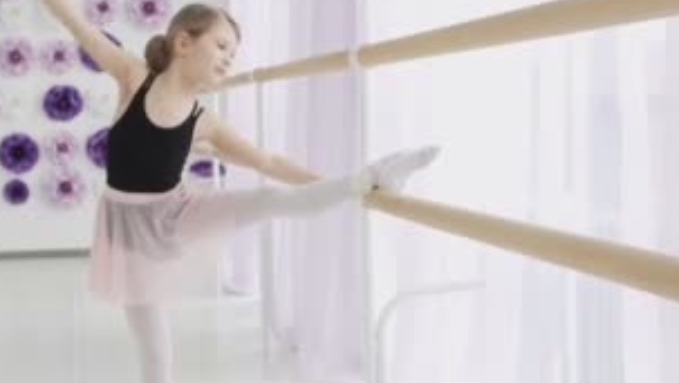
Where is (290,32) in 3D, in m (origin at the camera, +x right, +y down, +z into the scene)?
(-0.15, -0.50, 3.92)

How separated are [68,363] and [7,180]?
2556 mm

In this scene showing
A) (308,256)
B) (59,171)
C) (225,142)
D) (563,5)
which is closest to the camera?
(563,5)

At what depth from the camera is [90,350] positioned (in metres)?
3.66

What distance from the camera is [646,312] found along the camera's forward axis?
1.67m

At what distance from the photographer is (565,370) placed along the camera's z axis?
6.82 feet

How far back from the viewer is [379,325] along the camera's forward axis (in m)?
2.17

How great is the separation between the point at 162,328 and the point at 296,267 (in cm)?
133

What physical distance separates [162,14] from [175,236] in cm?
381

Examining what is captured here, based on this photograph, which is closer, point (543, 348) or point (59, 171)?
point (543, 348)

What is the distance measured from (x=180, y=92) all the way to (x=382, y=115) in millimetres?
548

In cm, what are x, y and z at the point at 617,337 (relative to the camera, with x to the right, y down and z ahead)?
(44, 23, 197)

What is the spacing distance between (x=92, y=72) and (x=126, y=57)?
11.6 ft

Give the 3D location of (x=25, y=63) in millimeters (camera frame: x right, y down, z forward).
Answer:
(-1444, -586, 5799)

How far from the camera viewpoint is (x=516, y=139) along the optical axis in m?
2.25

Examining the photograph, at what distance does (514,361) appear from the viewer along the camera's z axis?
2270 mm

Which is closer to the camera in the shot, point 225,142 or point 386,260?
point 225,142

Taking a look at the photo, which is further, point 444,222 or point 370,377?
point 370,377

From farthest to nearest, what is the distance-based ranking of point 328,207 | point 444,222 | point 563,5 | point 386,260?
point 386,260 > point 328,207 > point 444,222 > point 563,5

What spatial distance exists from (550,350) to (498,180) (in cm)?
35

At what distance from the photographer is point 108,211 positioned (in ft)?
7.77

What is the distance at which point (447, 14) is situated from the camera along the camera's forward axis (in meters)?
2.51

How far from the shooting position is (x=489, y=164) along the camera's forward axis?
230 centimetres
